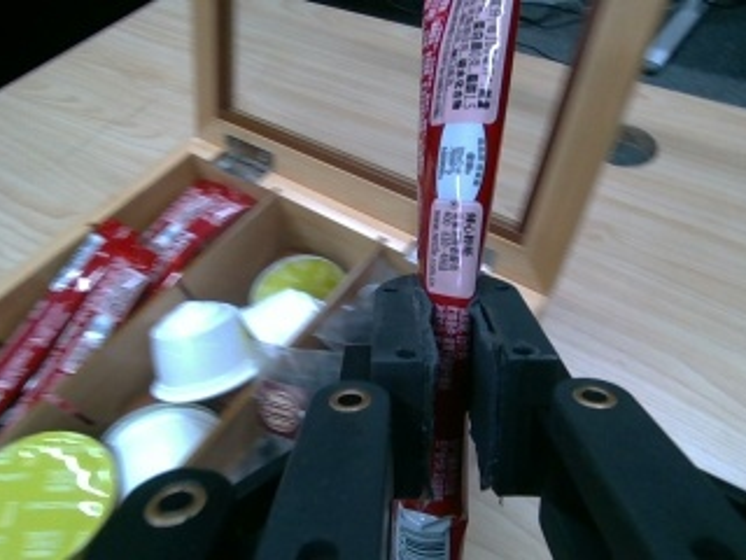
Measured horizontally, which side edge of the photo is a shorter distance from the white cup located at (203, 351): right or left?
[A] left [B] right
A
Shove the white cup away from the lid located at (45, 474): does it go right or left in this picture?
[A] left [B] right
B
If the photo were read like a map with north at the top, which of the white cup or the lid would be further south?
[A] the white cup [B] the lid
B
If this photo were cut into a left photo and a right photo, which one, left or right, would the lid mostly fit into?
[A] right [B] left
B
If this photo were flipped upside down, would the lid appear above the white cup?
[A] yes [B] no
A
